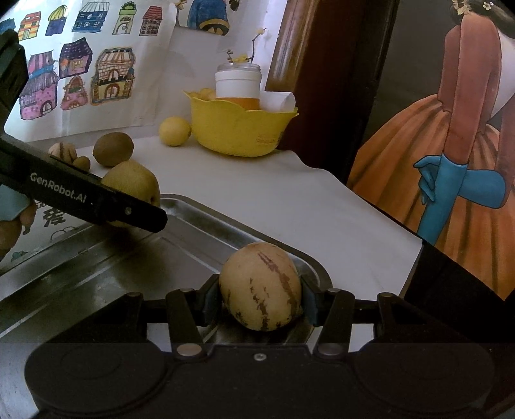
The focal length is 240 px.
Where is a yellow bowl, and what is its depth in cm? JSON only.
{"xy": [226, 128], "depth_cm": 36.5}
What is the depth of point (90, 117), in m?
0.32
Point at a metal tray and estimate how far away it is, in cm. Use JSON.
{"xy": [92, 282], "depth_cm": 14.9}
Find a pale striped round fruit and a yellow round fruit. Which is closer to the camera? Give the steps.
Pale striped round fruit: at (260, 282), depth ≈ 11.4 cm
Yellow round fruit: at (174, 130), depth ≈ 39.3 cm
Compare the depths: 11.4 < 39.3
Closer: pale striped round fruit
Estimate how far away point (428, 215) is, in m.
0.50
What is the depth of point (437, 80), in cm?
38.1
